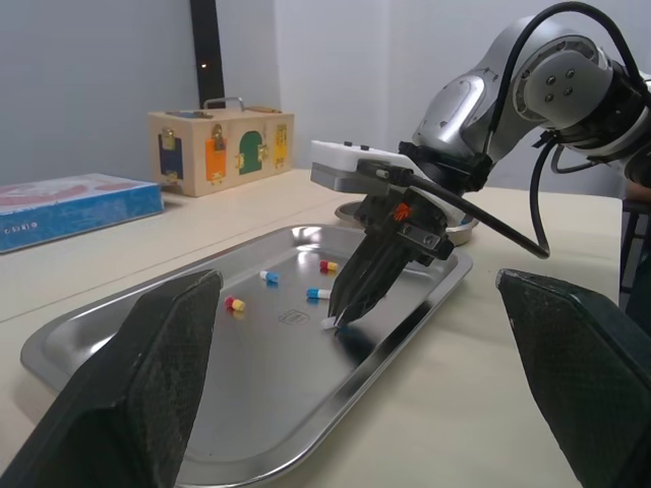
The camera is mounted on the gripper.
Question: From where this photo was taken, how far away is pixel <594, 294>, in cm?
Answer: 7.5 centimeters

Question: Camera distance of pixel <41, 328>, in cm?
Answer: 25.3 centimeters

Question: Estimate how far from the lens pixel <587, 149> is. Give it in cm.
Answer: 29.8 centimeters

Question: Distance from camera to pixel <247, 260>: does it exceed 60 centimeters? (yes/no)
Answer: no

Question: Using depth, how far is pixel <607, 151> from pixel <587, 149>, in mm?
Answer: 13 millimeters

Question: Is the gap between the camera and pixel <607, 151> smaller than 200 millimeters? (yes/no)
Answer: no

